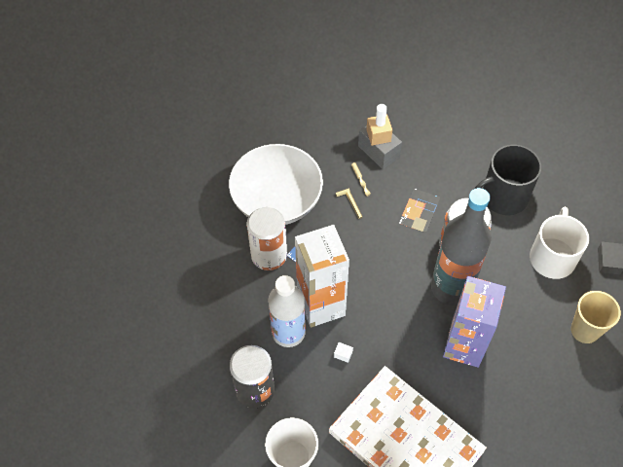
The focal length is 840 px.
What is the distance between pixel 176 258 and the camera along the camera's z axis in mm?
1562

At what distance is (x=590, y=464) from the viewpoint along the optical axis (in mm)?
1366

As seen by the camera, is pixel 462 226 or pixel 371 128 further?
pixel 371 128

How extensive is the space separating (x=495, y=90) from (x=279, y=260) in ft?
1.990

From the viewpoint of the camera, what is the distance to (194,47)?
182.3 centimetres

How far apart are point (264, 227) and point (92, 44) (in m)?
0.675

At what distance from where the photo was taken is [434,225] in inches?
62.76

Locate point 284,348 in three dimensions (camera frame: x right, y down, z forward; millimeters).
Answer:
(-47, 201, 1470)

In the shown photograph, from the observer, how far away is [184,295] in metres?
1.523

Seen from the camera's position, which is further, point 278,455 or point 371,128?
point 371,128

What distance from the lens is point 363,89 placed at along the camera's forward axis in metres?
1.760

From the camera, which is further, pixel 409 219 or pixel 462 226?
pixel 409 219

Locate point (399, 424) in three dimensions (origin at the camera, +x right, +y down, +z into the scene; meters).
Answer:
(0.144, 0.312, 1.377)

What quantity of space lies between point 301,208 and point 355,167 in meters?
0.142

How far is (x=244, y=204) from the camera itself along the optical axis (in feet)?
5.238

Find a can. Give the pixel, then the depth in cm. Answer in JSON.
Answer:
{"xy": [267, 238], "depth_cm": 144.4}

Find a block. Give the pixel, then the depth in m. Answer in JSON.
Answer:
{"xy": [610, 258], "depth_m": 1.528}

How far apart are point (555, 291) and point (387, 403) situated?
38.2 cm

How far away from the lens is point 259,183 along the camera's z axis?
1.637 meters
